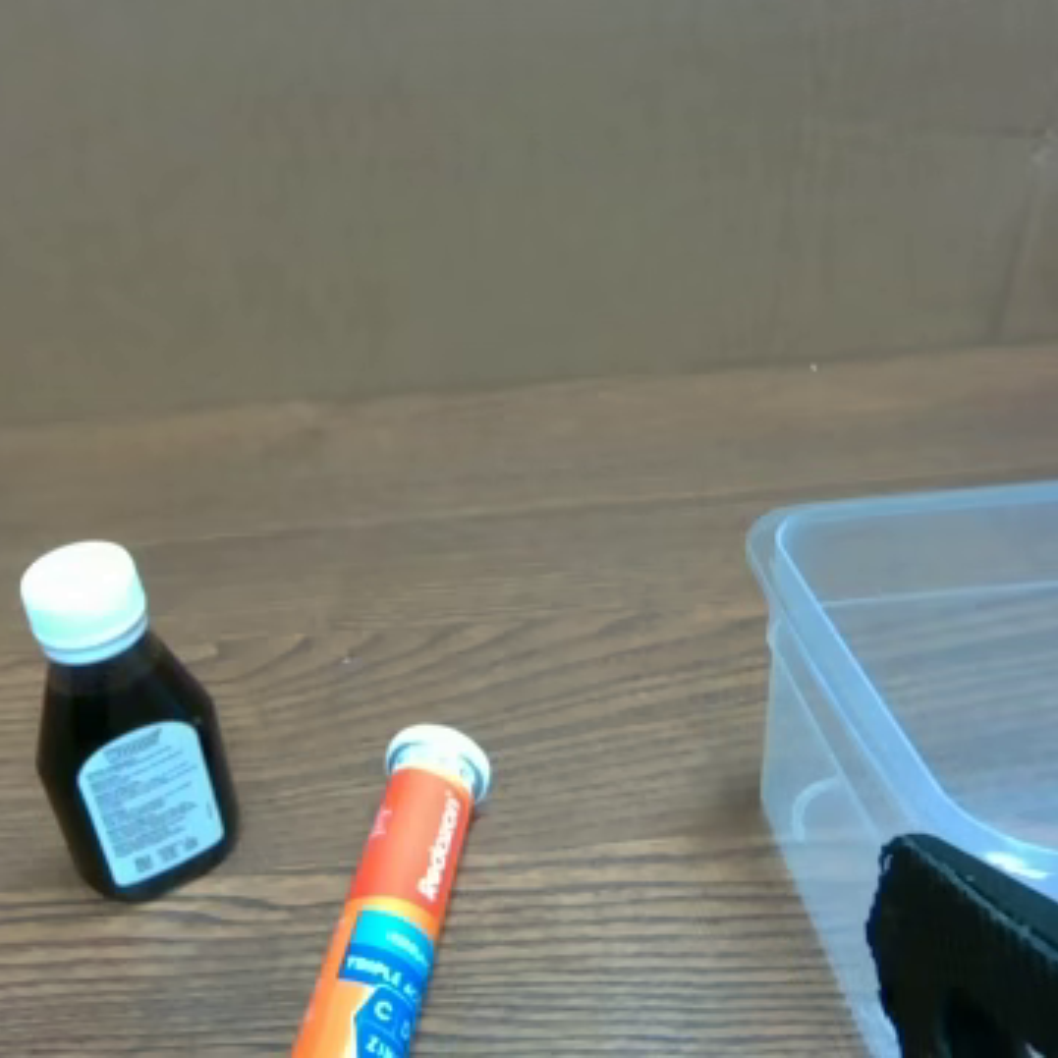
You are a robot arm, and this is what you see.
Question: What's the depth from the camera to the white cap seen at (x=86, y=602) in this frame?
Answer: 25.1 cm

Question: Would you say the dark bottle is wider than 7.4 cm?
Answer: No

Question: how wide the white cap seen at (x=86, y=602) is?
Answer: 2.9 cm

